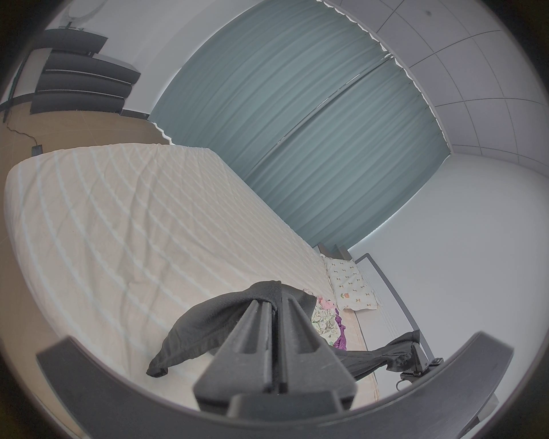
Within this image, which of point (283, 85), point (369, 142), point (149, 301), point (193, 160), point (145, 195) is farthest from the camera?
point (369, 142)

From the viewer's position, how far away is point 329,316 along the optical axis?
67.8 centimetres

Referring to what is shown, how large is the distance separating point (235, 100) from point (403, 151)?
2.113 meters

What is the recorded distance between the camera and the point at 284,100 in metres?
1.339

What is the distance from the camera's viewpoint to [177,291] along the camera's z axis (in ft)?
1.092

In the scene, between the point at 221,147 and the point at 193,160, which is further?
the point at 221,147

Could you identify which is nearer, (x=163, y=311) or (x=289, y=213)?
(x=163, y=311)

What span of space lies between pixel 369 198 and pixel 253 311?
79.55 inches

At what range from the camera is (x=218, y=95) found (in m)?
1.355

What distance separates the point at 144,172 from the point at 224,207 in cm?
44.5

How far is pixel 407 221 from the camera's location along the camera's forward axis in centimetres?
140.2

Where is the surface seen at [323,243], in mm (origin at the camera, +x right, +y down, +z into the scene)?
(688, 339, 1976)

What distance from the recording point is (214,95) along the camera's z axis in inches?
53.30

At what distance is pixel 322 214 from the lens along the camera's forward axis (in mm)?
1801

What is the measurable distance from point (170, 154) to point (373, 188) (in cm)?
203.4

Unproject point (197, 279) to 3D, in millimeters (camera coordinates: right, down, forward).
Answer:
(-235, 186, 406)

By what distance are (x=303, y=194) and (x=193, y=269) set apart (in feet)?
4.933

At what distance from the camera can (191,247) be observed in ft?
1.541

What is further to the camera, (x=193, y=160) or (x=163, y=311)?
(x=193, y=160)

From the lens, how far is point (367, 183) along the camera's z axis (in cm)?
159.1

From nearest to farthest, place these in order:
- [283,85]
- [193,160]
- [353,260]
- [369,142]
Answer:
[193,160], [283,85], [369,142], [353,260]

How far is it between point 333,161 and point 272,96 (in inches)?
39.13

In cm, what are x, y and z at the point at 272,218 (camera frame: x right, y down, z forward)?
(-1.2, -1.0, 129.9)
